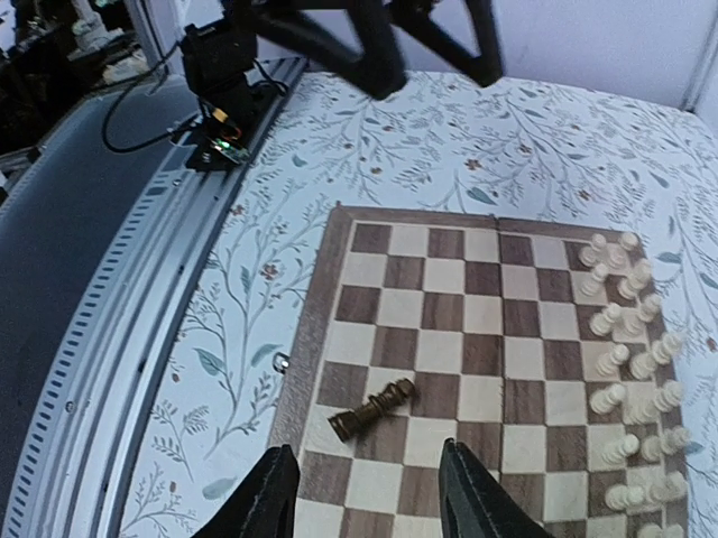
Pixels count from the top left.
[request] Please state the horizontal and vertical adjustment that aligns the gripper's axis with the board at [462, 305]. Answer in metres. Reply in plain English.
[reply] In gripper coordinates, pointing the fingers straight at the board at [462, 305] calls for a shift of 0.071 metres right and 0.050 metres down.
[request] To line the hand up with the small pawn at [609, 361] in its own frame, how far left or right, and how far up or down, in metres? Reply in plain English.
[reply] The sideways and vertical offset from the gripper's axis to the small pawn at [609, 361] is 0.166 metres right and 0.061 metres down.
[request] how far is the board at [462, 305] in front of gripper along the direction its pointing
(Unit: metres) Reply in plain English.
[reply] In the gripper's forward direction, the gap from the tips to the board at [462, 305] measures 0.164 metres.
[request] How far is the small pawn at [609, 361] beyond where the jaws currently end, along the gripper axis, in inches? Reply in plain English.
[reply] Along the tool axis, the small pawn at [609, 361] sits beyond the tool tip by 4.1 inches.
